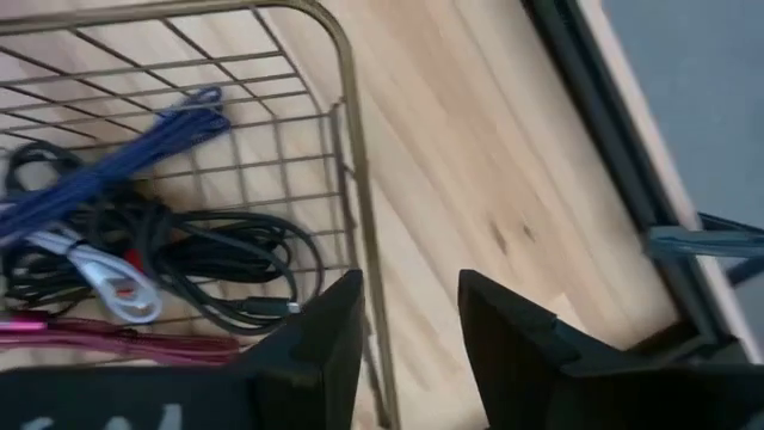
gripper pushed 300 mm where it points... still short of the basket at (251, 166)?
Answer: No.
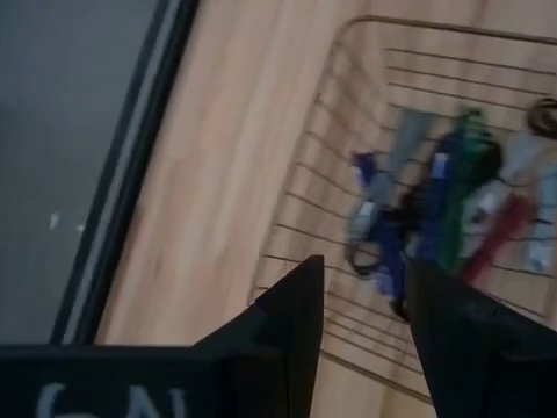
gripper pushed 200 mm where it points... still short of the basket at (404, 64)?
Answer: Yes.
